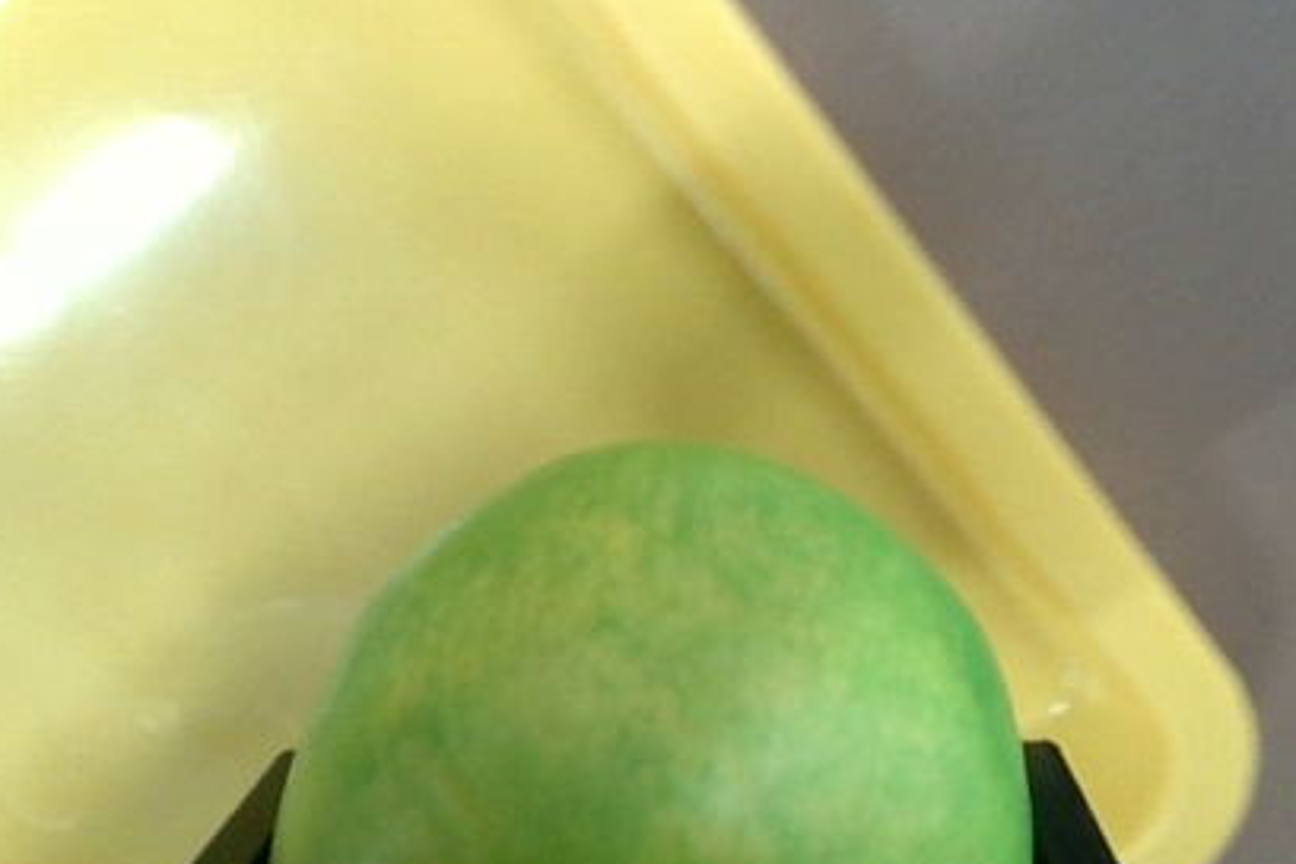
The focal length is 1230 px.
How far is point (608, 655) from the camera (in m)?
0.111
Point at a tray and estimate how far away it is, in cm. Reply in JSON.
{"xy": [258, 150], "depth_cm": 19.3}
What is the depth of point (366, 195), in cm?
19.6
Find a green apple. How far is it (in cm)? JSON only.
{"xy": [655, 802], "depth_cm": 10.5}
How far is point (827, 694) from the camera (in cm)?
11.1
